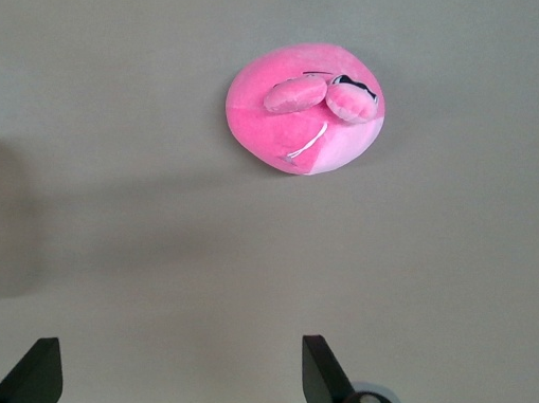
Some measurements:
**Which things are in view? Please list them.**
A pink plush toy and two dark gripper fingers

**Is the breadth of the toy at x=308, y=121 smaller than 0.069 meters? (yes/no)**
No

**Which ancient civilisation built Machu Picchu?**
Machu Picchu was built by the Inca civilisation in the fifteenth century.

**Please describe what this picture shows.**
A rounded pink plush toy lies on a plain grey surface, with two dark gripper fingers visible at the bottom edge of the picture.

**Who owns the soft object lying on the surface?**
The photo does not reveal who owns it.

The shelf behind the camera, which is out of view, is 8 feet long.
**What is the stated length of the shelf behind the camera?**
8 feet

